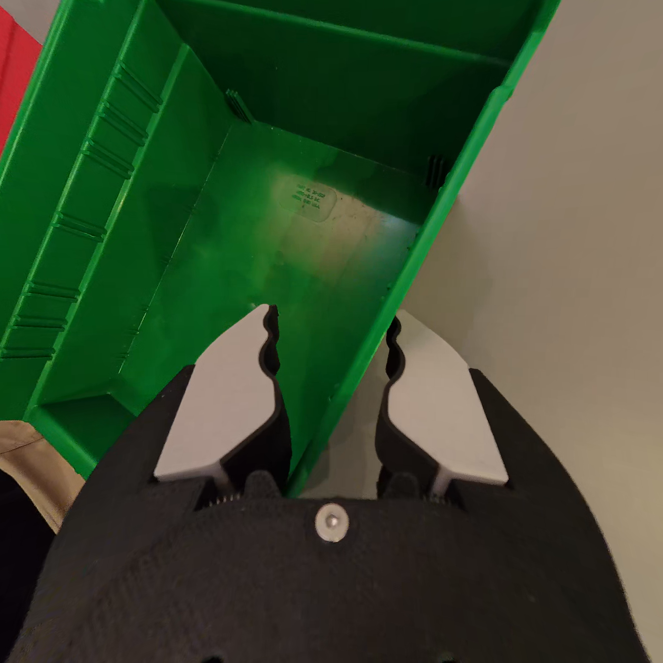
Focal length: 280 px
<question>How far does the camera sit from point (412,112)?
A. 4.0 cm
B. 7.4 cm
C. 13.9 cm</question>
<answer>C</answer>
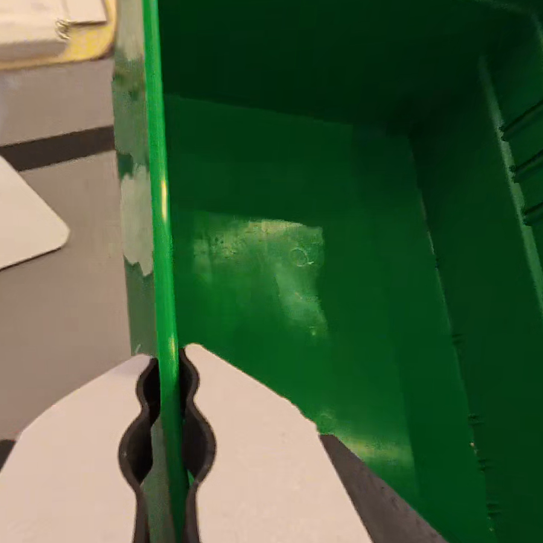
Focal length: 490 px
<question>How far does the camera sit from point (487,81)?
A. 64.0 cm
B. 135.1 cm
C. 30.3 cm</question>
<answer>C</answer>
